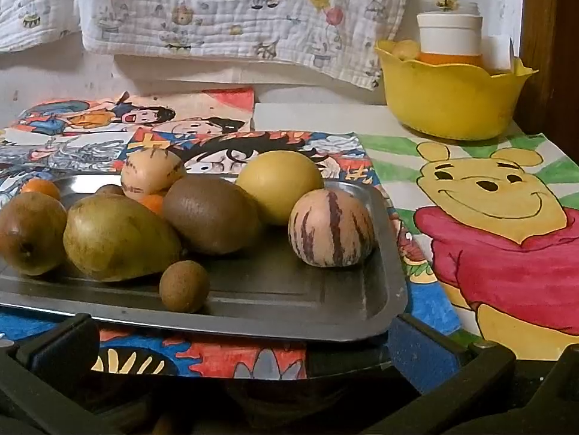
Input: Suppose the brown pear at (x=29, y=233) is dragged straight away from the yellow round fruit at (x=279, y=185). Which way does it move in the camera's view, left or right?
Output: Left
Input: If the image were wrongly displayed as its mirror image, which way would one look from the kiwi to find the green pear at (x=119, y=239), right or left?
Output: Right
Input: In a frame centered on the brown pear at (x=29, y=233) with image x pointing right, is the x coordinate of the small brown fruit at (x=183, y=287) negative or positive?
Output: Positive
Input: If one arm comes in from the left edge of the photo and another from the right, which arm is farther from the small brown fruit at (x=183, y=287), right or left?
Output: Right
